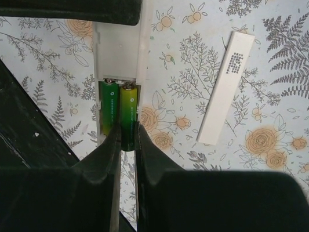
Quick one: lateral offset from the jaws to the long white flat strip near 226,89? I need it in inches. right: 4.9
